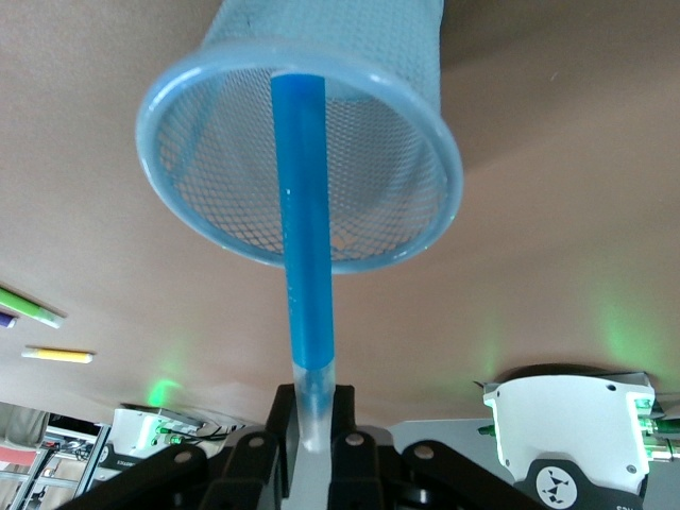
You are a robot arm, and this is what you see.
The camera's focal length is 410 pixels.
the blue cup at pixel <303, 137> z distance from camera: 4.3 inches
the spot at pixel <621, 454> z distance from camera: 16.1 inches
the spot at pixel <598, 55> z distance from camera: 6.6 inches
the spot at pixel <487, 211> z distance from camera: 10.1 inches
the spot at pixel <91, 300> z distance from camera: 18.7 inches
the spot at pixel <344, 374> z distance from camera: 23.2 inches
